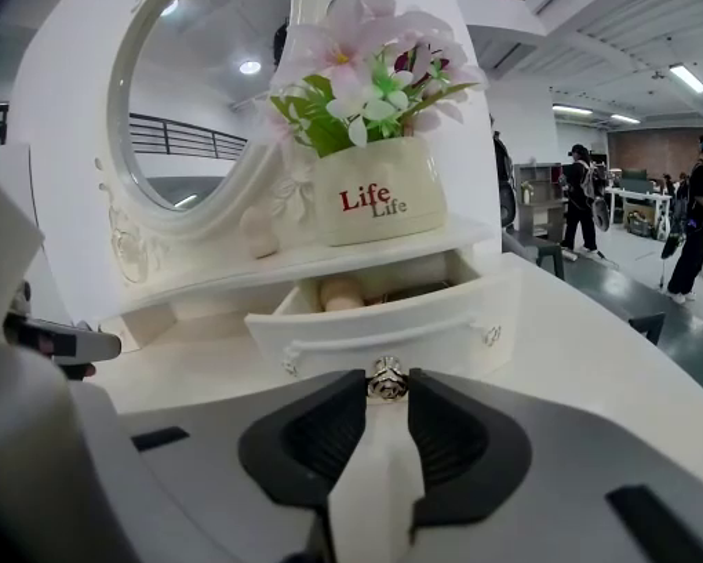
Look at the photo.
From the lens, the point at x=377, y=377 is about 0.11 m away.
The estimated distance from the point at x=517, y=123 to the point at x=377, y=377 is 3.96 m.
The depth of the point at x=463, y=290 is 0.11 m.
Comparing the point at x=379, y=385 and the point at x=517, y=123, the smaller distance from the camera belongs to the point at x=379, y=385.
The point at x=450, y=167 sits 0.25 m from the camera.
